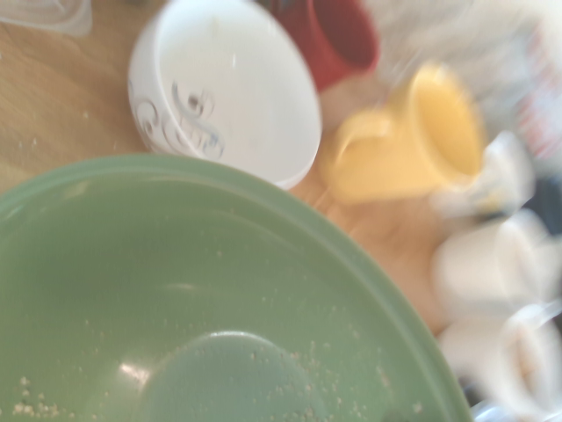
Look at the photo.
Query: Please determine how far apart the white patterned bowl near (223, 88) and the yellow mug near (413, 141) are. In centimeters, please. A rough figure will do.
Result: About 16 cm
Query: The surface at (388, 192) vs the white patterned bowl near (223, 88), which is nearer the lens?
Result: The white patterned bowl near (223, 88)
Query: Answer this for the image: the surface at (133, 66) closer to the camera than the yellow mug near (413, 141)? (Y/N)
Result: Y
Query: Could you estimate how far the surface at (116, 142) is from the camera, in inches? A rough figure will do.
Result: About 13 in
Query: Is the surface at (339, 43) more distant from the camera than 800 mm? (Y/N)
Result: N
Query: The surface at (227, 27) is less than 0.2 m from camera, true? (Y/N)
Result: N
